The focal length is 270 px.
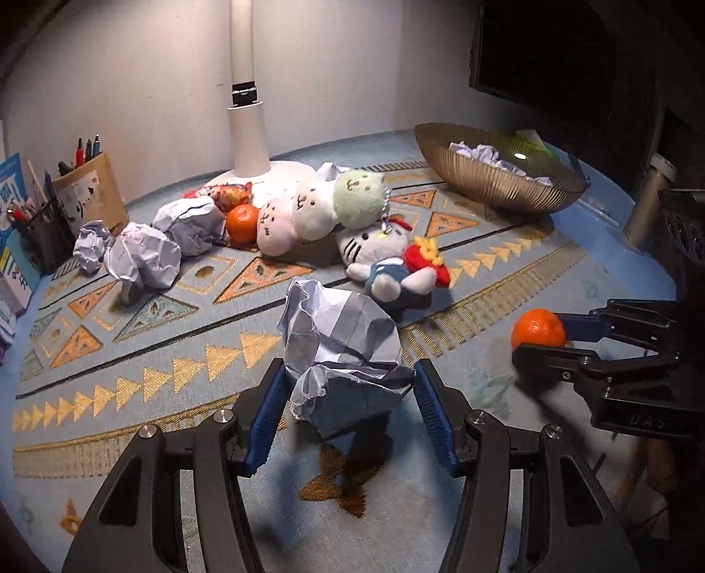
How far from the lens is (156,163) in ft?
0.974

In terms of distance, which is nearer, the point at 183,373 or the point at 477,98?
the point at 183,373

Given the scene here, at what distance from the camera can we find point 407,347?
0.168 meters

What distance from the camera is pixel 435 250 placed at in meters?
0.197

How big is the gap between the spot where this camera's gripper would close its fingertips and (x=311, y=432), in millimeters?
43

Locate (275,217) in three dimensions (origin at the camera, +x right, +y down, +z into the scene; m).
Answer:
(-0.060, -0.062, 0.205)

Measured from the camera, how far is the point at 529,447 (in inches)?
2.36

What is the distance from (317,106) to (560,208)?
0.385 metres

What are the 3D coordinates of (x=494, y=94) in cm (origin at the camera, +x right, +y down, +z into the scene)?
(26.8, -36.9, 34.6)

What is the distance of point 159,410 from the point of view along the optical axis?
0.127 m

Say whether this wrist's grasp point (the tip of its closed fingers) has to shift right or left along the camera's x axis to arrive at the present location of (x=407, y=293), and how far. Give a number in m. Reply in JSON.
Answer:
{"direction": "right", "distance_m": 0.037}

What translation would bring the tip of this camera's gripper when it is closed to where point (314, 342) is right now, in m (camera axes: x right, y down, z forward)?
(-0.014, -0.016, -0.025)

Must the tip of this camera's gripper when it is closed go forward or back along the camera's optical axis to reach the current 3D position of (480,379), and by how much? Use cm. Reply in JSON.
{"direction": "forward", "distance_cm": 2.0}

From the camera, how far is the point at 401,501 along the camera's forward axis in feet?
0.338

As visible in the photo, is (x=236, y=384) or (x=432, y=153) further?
(x=432, y=153)

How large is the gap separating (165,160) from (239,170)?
135 mm

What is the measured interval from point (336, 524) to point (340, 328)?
9.7 centimetres

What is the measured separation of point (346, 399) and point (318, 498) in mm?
64

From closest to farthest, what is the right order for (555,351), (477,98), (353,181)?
(555,351) → (353,181) → (477,98)

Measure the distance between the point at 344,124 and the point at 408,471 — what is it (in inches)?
18.84

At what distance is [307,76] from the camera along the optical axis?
0.314 meters

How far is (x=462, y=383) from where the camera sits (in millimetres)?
149

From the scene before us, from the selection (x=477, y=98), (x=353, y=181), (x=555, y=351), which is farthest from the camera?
(x=477, y=98)

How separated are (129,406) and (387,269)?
0.658 feet

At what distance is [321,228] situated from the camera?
0.199 m

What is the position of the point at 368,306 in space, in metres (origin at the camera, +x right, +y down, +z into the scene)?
(0.008, 0.005, 0.116)

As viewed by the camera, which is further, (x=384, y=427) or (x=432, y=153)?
(x=432, y=153)
